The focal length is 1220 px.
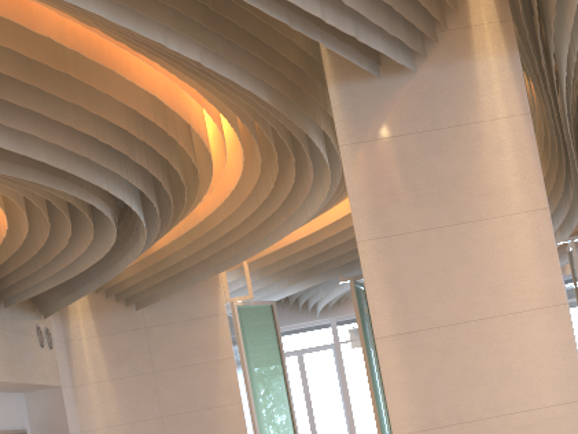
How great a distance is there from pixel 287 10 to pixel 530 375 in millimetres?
2714

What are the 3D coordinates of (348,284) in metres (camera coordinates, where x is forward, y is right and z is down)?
(19.84, 0.95, 1.10)

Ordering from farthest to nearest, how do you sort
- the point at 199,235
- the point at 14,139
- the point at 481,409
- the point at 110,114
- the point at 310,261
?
the point at 310,261 > the point at 199,235 > the point at 110,114 > the point at 14,139 > the point at 481,409

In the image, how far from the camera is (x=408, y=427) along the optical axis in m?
7.55

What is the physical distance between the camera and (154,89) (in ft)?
29.6

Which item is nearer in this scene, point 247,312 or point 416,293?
point 416,293

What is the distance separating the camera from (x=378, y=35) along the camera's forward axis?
734 centimetres

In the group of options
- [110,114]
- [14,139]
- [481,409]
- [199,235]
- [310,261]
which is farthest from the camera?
[310,261]

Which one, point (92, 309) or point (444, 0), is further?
point (92, 309)

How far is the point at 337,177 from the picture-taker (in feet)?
37.7

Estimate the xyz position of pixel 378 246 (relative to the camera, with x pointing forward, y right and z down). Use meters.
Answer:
(7.75, 0.56, 0.18)

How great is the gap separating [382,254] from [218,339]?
10.2 m

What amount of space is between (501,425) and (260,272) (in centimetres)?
1125

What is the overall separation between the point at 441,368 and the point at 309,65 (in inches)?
91.7

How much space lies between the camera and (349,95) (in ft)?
26.0

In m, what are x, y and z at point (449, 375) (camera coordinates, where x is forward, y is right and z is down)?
(7.58, 1.00, 0.99)

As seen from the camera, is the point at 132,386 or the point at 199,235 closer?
the point at 199,235

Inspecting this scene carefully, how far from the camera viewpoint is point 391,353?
7.63 meters

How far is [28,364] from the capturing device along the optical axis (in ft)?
52.0

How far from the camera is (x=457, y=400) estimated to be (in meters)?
7.55

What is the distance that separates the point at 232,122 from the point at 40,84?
2.58 m

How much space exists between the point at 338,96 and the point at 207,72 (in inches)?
32.3

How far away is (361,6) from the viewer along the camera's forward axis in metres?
6.89
